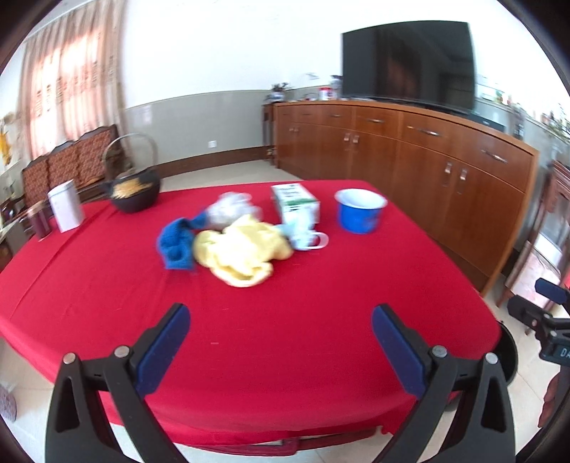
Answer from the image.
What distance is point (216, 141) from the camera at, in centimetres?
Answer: 240.3 cm
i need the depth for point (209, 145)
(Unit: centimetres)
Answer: 239.1 cm
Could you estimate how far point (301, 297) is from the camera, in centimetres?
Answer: 23.7 cm
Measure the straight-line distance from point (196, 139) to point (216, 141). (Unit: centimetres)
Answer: 25.0 cm
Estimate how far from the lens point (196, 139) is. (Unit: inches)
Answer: 89.9 in
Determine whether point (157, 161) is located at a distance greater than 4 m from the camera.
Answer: no
